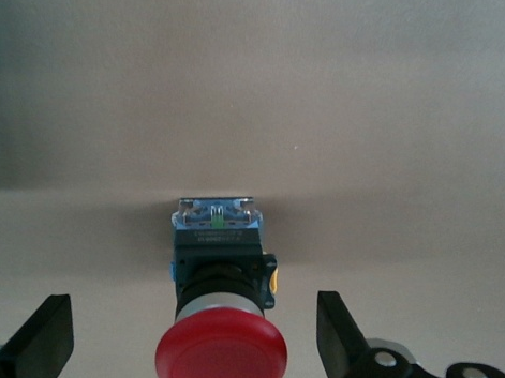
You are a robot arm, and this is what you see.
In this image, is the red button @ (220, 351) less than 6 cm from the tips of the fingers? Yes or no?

Yes.

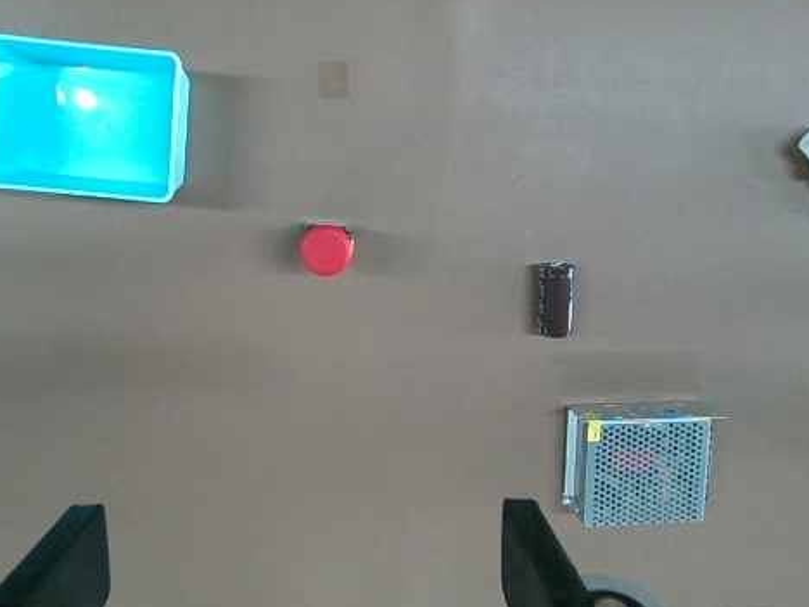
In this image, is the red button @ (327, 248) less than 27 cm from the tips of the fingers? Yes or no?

No.

